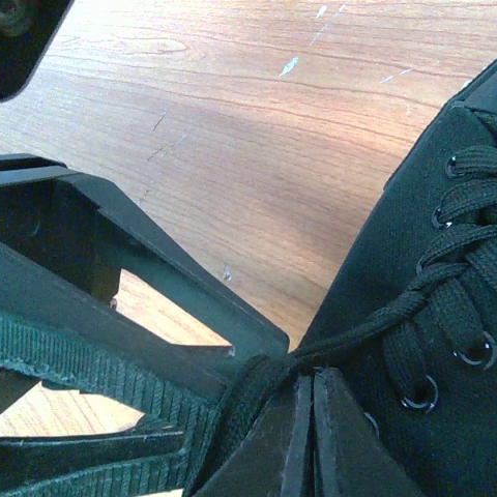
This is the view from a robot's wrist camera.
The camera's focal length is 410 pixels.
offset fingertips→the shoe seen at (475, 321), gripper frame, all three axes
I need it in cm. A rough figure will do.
Right: 4 cm, up: 2 cm, forward: 1 cm
